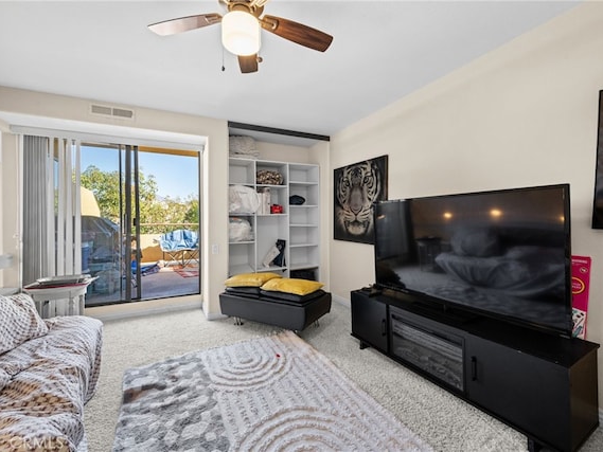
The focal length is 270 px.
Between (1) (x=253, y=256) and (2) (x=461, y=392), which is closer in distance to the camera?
(2) (x=461, y=392)

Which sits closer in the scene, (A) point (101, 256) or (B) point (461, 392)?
(B) point (461, 392)

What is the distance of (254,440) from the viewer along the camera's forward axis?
1.50m

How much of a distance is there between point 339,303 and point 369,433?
2.38 meters

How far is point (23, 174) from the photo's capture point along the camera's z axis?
2.96 m

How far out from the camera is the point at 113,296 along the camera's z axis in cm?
349

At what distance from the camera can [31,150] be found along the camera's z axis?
2996 millimetres

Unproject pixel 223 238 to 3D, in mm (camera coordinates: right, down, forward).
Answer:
(-997, 162, 3451)

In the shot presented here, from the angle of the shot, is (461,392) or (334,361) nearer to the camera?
(461,392)

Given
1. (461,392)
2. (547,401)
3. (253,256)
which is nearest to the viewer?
(547,401)

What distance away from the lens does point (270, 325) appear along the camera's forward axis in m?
2.98

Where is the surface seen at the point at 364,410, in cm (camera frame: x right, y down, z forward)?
(40, 117, 173)

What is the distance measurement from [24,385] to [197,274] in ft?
10.3

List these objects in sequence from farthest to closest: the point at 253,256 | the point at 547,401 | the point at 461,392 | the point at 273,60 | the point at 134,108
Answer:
1. the point at 253,256
2. the point at 134,108
3. the point at 273,60
4. the point at 461,392
5. the point at 547,401

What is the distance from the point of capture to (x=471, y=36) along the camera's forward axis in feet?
6.24

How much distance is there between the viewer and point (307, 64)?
222cm

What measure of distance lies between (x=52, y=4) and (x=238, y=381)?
2.71m

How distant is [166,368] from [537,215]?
2.82 metres

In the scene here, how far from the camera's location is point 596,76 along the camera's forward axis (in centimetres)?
160

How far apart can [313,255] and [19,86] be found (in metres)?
3.84

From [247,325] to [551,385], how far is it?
8.57 feet

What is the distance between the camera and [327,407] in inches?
69.4

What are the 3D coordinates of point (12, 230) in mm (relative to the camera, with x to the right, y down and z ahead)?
(-3110, 46, 2915)
